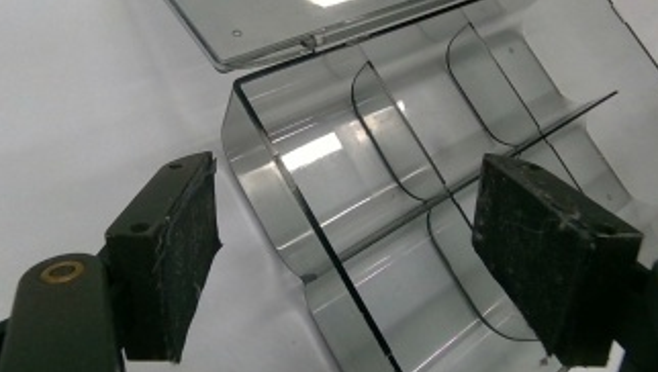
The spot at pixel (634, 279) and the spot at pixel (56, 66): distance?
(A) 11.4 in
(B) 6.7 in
(B) 6.7 in

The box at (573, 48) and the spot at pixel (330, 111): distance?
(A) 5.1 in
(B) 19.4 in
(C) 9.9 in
(A) 5.1 in

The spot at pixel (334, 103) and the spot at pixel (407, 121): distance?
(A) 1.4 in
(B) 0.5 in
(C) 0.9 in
(A) 1.4 in

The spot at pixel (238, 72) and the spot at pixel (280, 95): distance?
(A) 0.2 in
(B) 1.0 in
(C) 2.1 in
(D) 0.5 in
(B) 1.0 in

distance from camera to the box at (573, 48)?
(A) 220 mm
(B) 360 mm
(A) 220 mm

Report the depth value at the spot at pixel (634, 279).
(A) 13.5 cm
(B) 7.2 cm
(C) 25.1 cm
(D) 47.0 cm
(B) 7.2 cm

